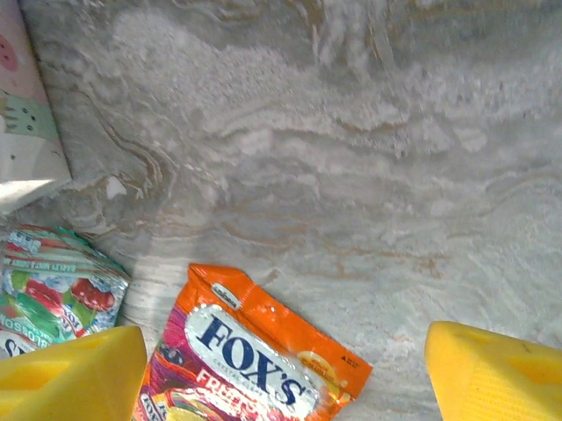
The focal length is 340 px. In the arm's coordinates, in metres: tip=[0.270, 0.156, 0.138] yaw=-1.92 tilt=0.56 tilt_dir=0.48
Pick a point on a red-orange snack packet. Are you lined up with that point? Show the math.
Red-orange snack packet: pixel (234, 357)
Spot straight below the gripper: (370, 254)
Error right in the image ≈ -0.080 m
Error up in the image ≈ -0.065 m
Image right, in the arm's axes = (cos(yaw), sin(yaw)) = (cos(-1.92), sin(-1.92)) = (-0.342, -0.940)
Image up, in the arm's axes = (-sin(yaw), cos(yaw)) = (0.940, -0.342)
Move = error right × image right + error up × image up = -0.080 × (-0.342, -0.940) + (-0.065) × (0.940, -0.342) = (-0.034, 0.097) m
Goal = tip + move = (0.270, 0.156) + (-0.034, 0.097) = (0.236, 0.253) m
Distance to move = √((-0.034)² + 0.097²) = 0.103 m
Lined up (within 0.02 m)? 0.103 ≥ 0.02, so no
